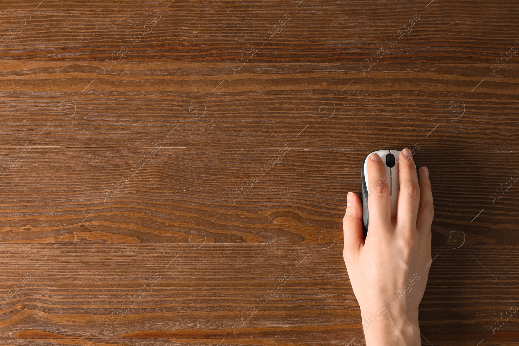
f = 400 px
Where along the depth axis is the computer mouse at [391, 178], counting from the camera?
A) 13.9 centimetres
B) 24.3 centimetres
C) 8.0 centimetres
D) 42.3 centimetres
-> D) 42.3 centimetres
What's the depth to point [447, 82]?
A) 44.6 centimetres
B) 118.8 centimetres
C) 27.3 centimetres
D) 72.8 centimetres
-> A) 44.6 centimetres
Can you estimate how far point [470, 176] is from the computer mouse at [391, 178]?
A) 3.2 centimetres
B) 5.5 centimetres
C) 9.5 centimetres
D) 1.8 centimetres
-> C) 9.5 centimetres
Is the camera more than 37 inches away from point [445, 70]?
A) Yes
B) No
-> B) No
